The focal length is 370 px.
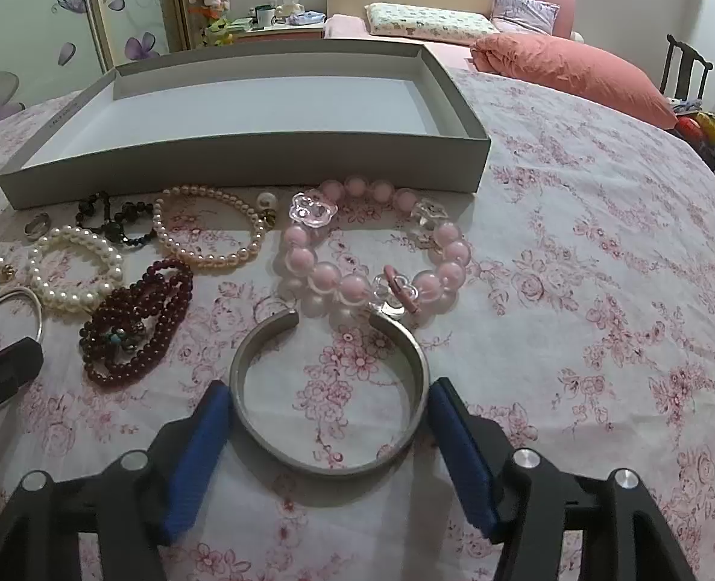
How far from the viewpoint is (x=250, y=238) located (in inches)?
6.72

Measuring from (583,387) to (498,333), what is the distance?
4.5cm

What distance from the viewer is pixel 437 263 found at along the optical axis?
16.7 centimetres

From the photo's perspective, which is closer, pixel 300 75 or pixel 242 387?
pixel 242 387

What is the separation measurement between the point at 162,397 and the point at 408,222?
0.137 metres

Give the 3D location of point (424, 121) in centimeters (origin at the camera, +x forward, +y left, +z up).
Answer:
(25.2, -5.1, 12.5)

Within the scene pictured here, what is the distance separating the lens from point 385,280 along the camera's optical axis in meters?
0.158

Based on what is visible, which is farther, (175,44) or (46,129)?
(175,44)

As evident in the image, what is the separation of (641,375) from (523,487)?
0.115m

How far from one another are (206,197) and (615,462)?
9.28 inches

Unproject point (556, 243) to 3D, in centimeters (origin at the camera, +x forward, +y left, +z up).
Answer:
(18.1, -10.9, 2.6)

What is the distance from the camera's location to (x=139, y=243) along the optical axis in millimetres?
164

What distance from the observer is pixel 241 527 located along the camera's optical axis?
0.309 feet

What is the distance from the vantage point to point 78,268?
15.4 cm

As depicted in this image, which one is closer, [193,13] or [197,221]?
[197,221]

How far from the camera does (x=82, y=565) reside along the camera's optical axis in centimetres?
7.4

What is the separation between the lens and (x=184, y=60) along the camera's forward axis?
29.4cm
